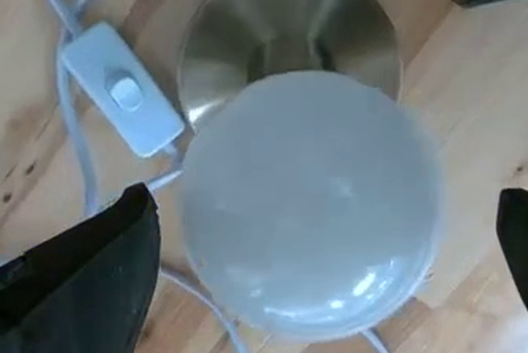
<question>How far must the arm move sideways so the gripper is aligned with the bulb seen at [308, 208] in inches? Count left as positive.</question>
<answer>0.2</answer>
<question>How far should you strafe to line up with the inline switch seen at [131, 95] in inches? Use signs: + is left.</question>
<answer>3.0</answer>
<question>What depth would a depth sensor at the camera report for the bulb seen at [308, 208] in inches?</question>
<answer>3.9</answer>
<question>In the direction the gripper is pointing, how far off is the inline switch seen at [131, 95] in inches?</question>
<answer>4.6</answer>
